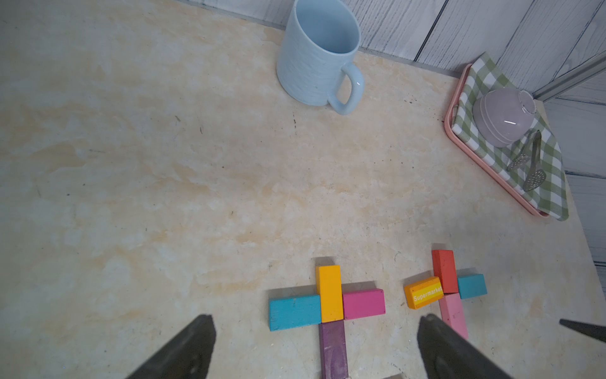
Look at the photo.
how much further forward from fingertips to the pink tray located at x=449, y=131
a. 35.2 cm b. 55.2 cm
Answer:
a.
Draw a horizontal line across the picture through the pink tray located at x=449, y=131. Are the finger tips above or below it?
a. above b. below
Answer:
b.
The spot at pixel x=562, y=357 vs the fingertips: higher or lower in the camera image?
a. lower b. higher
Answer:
a.
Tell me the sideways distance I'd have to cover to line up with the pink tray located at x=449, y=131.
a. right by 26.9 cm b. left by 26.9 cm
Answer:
a.
